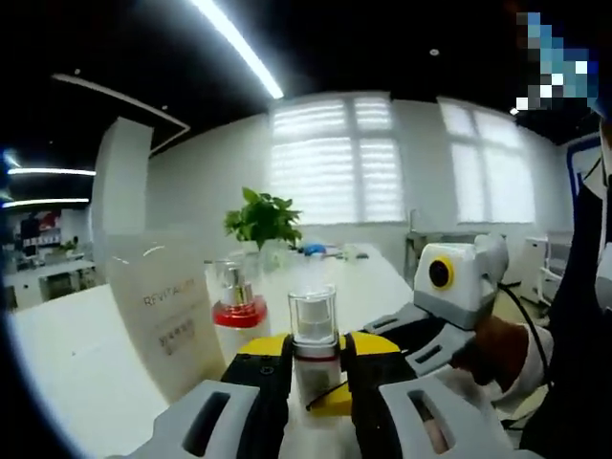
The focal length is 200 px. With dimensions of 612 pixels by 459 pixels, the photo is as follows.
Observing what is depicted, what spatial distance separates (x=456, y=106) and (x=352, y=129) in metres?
1.69

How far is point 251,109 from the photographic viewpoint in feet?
7.69

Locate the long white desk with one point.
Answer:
[86, 354]

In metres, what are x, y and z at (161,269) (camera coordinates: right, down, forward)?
(-0.063, 0.011, 0.065)

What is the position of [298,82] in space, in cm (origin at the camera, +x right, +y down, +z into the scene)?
(-21.5, -207.1, 202.9)

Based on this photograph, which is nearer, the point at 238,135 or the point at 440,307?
the point at 440,307

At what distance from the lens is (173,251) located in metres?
0.07

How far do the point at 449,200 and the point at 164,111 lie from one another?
386.6 cm

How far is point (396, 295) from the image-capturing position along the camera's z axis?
0.47 m

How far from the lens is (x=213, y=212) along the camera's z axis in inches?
100.45

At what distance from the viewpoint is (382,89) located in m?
2.05

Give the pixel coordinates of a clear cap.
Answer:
(315, 337)

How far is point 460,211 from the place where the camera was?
2050 mm

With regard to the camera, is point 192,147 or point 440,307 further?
point 192,147

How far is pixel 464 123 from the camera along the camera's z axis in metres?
1.88

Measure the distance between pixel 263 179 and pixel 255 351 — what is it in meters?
2.56

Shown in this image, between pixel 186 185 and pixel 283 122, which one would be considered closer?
pixel 283 122

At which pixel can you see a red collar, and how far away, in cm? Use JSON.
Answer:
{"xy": [237, 315], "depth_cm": 12.4}

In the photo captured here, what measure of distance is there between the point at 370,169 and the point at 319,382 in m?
2.40

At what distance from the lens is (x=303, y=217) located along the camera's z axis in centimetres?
239.0
